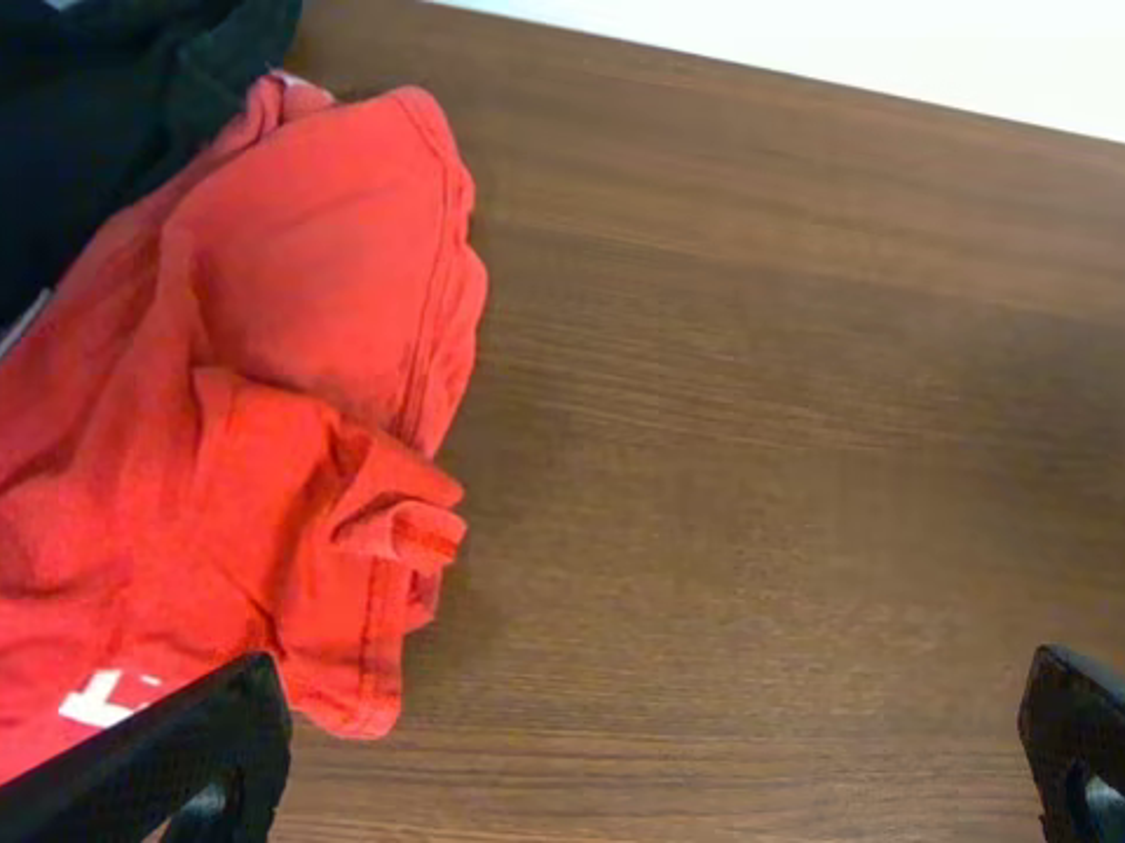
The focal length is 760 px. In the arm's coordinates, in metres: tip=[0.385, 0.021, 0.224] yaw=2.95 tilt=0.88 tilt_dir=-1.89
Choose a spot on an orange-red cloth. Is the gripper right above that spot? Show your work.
Orange-red cloth: pixel (181, 499)
Where the gripper would land: (563, 737)
Offset right in the image ≈ -0.136 m
Offset up in the image ≈ 0.069 m
Image right, in the arm's axes = (cos(yaw), sin(yaw)) = (cos(2.95), sin(2.95)) = (-0.982, 0.190)
Image up, in the arm's axes = (-sin(yaw), cos(yaw)) = (-0.190, -0.982)
Move = offset right * image right + offset up * image up = -0.136 * (-0.982, 0.190) + 0.069 * (-0.190, -0.982) = (0.120, -0.094) m
Target = tip + move = (0.385, 0.021) + (0.120, -0.094) = (0.505, -0.073) m
Distance to move = sqrt(0.120^2 + (-0.094)^2) = 0.152 m
Lined up (within 0.02 m)? 0.152 >= 0.02, so no
